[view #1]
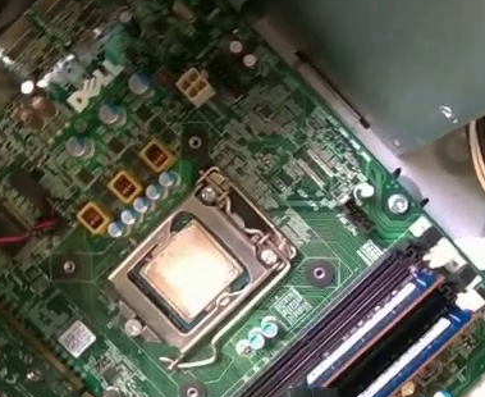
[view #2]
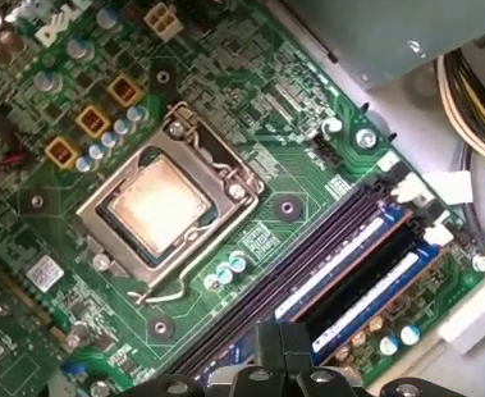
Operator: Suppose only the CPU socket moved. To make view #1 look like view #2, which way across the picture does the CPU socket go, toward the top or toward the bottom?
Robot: Toward the top.
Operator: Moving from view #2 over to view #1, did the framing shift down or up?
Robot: Up.
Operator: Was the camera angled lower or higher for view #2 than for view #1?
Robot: Lower.
